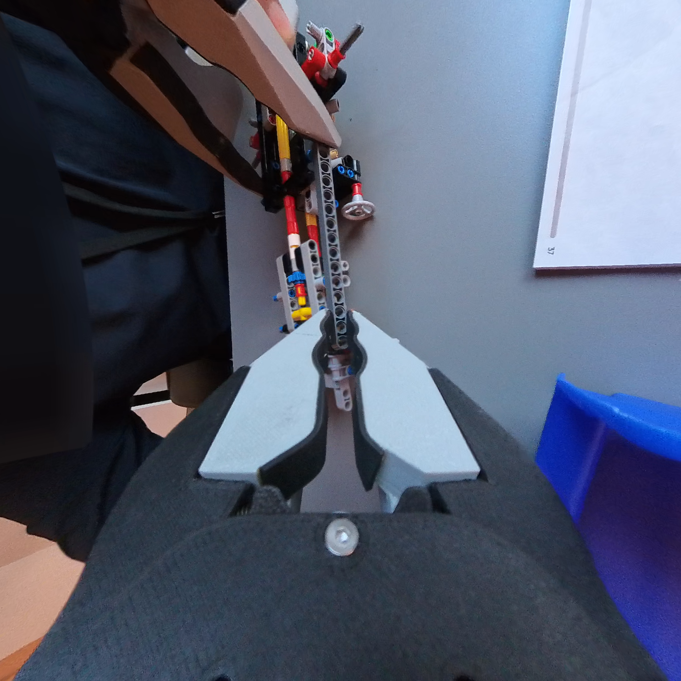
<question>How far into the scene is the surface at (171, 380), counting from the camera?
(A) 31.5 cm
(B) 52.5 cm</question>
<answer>B</answer>
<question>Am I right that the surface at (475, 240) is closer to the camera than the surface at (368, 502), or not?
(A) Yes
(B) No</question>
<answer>A</answer>
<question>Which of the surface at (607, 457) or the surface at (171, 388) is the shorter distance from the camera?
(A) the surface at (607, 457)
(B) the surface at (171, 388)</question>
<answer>A</answer>
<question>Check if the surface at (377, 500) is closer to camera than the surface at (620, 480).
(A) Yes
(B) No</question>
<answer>B</answer>
